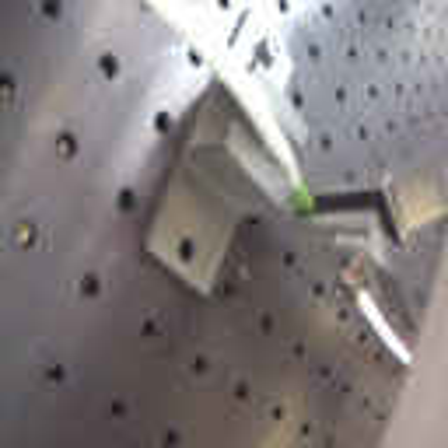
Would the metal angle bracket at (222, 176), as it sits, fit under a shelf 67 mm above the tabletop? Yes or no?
yes
